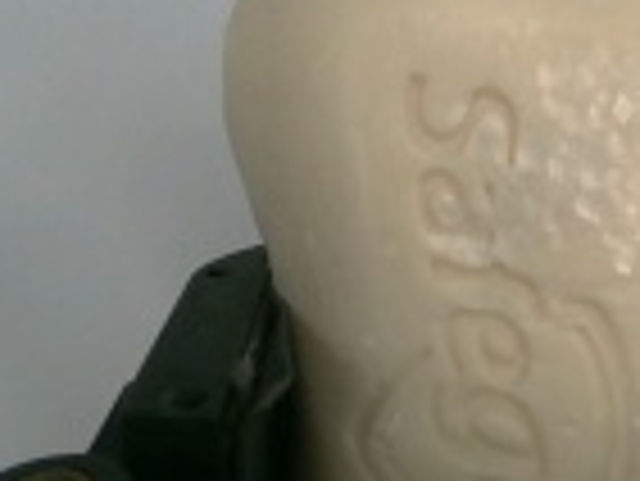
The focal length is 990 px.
The real-world distance between point 492,242 and point 24,274 is approximately 14.3 centimetres.
Between point 183,65 and point 551,201, the object deeper in the scene is point 183,65.
The depth of point 24,274 is 19.4 centimetres.
From the look of it, point 83,120 is 19.8 centimetres from the camera.
The distance from the camera to point 142,465 is 6.8 centimetres.
In this image, the depth of point 492,242 is roughly 6.9 centimetres.
